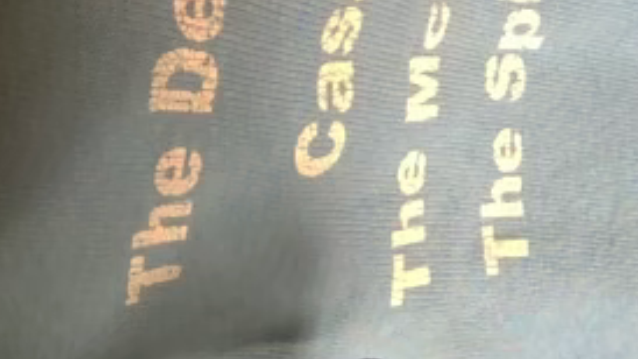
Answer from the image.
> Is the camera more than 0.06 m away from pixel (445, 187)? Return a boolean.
true
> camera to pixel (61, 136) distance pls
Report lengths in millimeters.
I'd estimate 79 mm.
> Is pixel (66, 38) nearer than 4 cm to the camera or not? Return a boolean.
false
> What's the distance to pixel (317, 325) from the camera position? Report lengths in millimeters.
Estimated at 108 mm.
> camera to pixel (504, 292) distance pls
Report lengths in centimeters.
Maybe 12.2 cm.
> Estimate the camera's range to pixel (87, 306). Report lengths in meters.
Around 0.089 m.
